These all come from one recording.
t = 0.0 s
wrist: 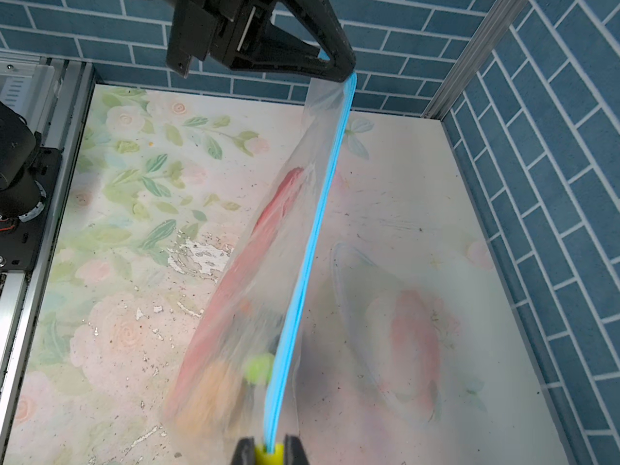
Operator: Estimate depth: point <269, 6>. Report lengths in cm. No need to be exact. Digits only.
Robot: 17
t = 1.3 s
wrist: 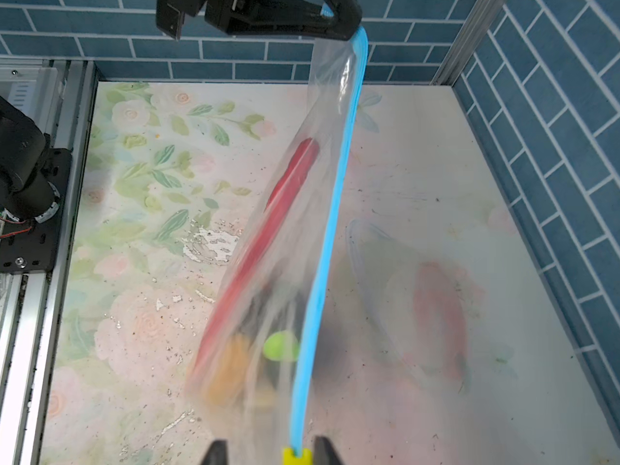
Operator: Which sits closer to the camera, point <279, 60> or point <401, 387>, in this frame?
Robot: point <401, 387>
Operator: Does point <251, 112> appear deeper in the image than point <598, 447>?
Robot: yes
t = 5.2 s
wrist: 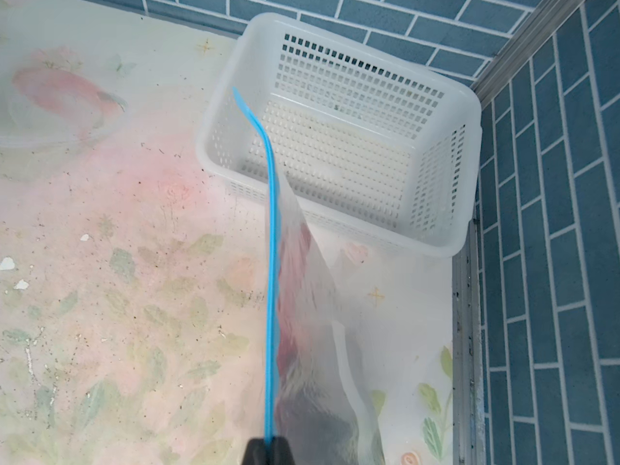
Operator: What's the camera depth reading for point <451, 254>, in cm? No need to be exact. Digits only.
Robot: 43
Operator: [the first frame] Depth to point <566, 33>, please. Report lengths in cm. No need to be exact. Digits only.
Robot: 58
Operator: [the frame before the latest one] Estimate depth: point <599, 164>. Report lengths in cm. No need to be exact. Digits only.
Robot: 53
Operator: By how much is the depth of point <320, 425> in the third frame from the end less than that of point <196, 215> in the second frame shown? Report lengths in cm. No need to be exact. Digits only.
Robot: 9
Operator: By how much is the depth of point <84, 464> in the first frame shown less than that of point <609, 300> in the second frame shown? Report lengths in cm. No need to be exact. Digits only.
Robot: 21
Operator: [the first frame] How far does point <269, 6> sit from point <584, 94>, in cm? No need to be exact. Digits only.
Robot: 56
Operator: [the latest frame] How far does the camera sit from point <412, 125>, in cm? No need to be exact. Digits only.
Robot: 59
